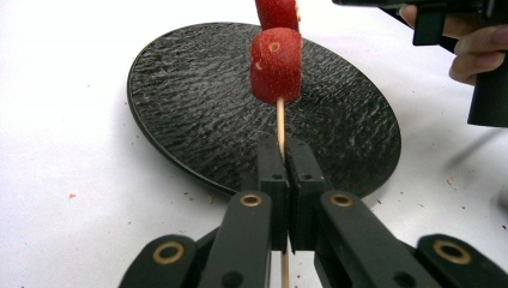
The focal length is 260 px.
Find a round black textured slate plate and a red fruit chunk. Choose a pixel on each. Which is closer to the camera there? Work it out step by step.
Round black textured slate plate: at (204, 120), depth ~ 17.5 cm
Red fruit chunk: at (276, 47), depth ~ 10.0 cm
Depths: 10.0 < 17.5
Closer: red fruit chunk
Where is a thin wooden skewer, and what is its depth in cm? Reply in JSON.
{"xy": [283, 258], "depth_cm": 8.7}
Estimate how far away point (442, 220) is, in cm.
17.9
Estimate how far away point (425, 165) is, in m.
0.216
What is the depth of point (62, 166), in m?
0.145
